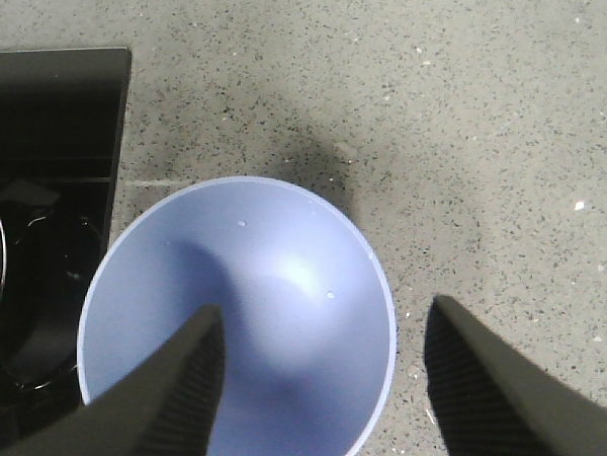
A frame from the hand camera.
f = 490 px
How big is the sideways gap from the hand to the light blue bowl at (257, 247), and which way? Measure in m. Use signs: + is right.
-0.041

Robot self-check: advance 0.3 m in gripper direction; still short of the light blue bowl at (257, 247)? Answer yes or no.
No

